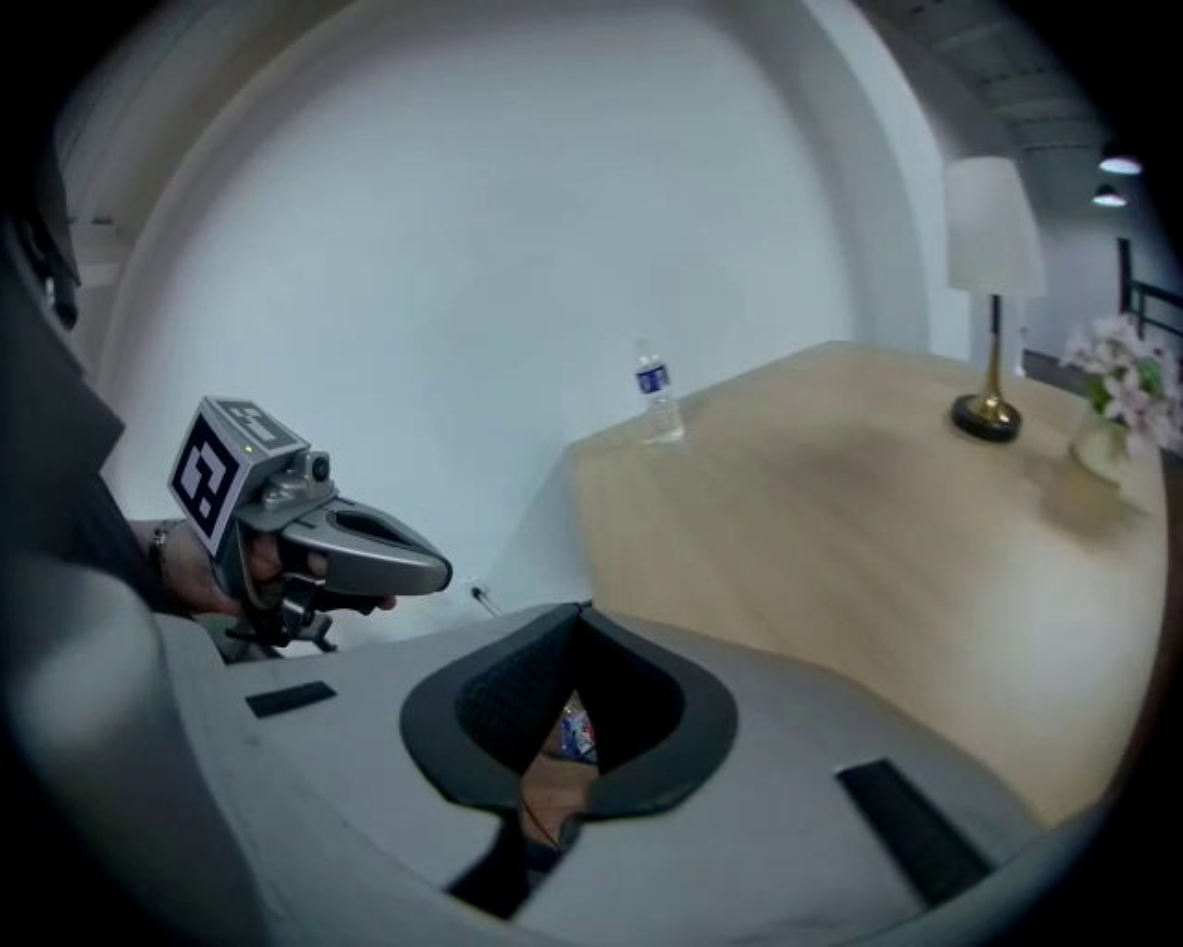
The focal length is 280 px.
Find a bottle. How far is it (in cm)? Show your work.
Position in the image: (668, 430)
Edge pixels: (649, 344), (666, 441)
Size in the image = √((666 - 649)² + (441 - 344)²) = 98 px
Real size ≈ 20.0 cm
Depth = focal length · real size / size in the image = 280 · 20.0 / 98 = 57.1 cm
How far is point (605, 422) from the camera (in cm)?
79.2
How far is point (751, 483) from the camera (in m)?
0.365
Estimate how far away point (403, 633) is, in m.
1.050
